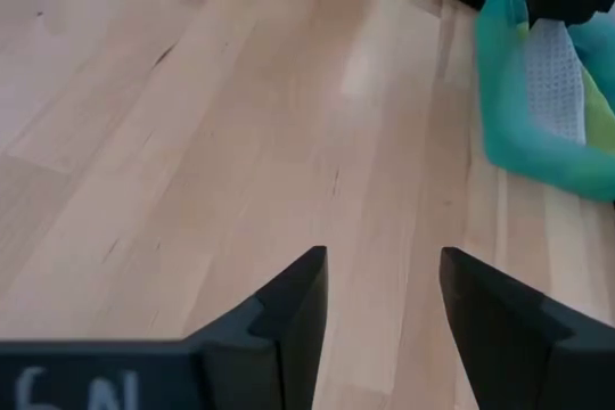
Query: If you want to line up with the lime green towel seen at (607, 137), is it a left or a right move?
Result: right
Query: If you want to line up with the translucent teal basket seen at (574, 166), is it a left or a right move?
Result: right
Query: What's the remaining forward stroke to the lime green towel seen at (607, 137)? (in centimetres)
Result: roughly 29 cm
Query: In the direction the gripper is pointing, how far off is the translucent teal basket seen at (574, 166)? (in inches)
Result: roughly 10 in
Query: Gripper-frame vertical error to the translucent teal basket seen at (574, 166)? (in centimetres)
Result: down 4 cm
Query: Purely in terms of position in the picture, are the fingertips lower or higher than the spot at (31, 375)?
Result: higher
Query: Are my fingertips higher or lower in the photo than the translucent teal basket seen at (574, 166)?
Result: lower
